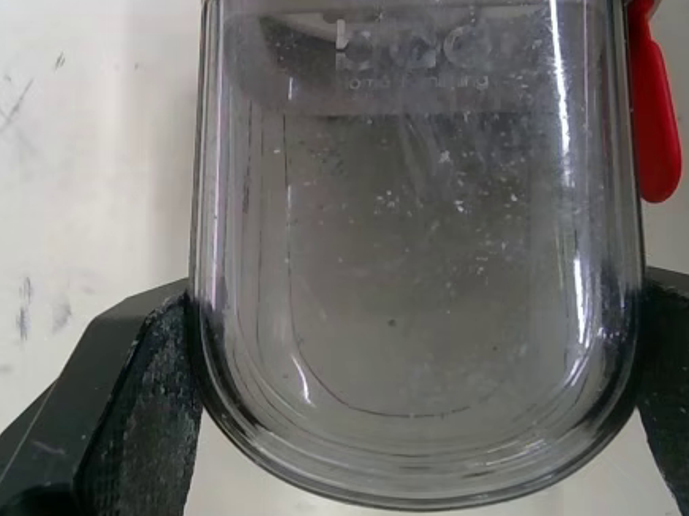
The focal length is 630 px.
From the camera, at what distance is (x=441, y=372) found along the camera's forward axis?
0.085 metres

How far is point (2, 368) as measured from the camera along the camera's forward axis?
139mm

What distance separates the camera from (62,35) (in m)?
0.136

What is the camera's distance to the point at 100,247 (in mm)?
135

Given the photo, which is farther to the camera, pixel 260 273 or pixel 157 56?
pixel 157 56

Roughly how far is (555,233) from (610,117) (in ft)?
0.060

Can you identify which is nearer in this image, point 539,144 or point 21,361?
point 539,144

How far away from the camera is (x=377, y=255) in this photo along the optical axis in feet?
0.280

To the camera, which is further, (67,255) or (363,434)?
(67,255)

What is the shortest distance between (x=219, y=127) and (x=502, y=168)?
4.0cm

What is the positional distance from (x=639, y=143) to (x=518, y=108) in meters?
0.021

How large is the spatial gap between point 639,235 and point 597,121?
0.057 feet

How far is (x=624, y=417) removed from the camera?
0.285 feet

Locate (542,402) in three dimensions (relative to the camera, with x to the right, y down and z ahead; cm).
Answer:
(2.6, 1.9, 8.2)

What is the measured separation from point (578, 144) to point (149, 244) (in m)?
0.089

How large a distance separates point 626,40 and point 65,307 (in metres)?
0.120

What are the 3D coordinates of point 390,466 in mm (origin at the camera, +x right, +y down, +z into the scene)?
(6, 28, 86)

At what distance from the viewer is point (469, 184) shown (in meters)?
0.083

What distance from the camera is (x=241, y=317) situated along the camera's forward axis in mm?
87

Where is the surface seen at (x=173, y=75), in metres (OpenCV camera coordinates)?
(-0.036, -0.039, 0.132)

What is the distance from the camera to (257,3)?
0.088m
